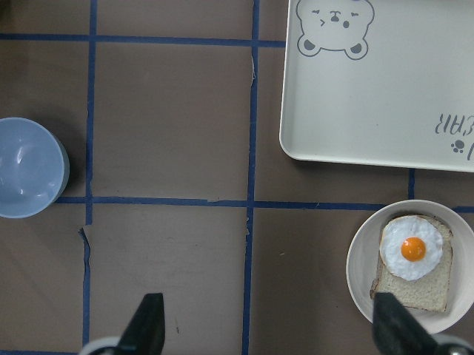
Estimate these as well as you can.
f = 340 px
Suppose the plate near (363, 255) gets bumped rightward in the photo. Does that move it toward the centre?
Answer: no
Does the right half of the photo contain more or less of the plate near (363, 255) than the left half?
Answer: more
